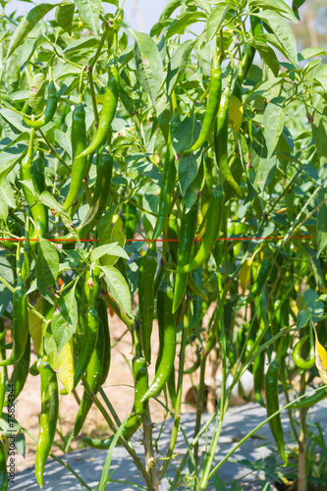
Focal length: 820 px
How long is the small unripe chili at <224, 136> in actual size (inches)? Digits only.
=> 5.0
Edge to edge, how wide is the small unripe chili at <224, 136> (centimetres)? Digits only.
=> 1.3
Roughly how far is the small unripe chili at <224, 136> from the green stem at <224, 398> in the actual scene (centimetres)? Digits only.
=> 35.4
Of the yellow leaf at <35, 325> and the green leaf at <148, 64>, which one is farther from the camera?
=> yellow leaf
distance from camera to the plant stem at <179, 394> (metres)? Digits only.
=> 0.938
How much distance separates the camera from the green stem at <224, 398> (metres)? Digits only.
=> 1.003
